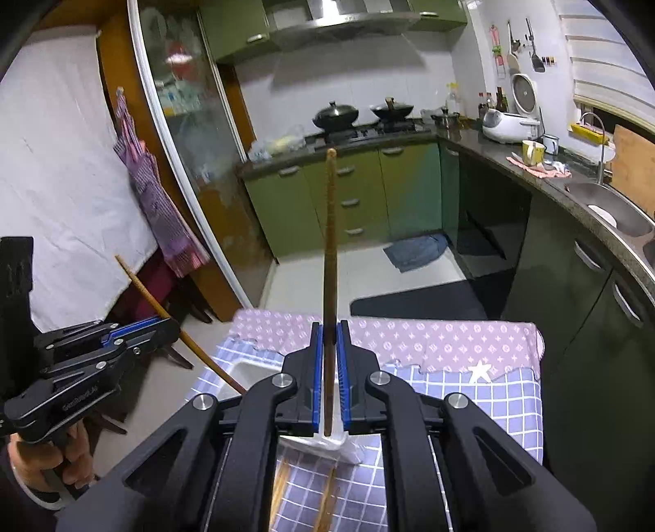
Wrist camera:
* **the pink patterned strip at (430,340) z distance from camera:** 0.4 m
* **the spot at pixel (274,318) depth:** 0.5 m
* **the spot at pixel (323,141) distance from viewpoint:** 1.6 m
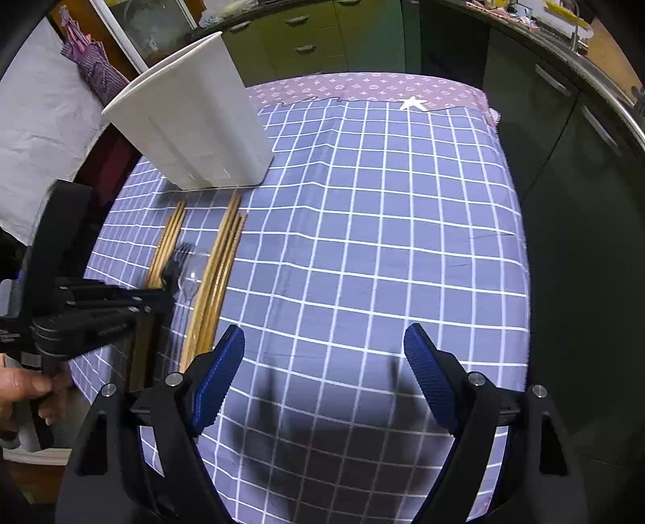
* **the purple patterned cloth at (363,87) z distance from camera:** 0.3 m
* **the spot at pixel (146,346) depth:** 0.2 m
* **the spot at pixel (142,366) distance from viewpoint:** 0.2 m
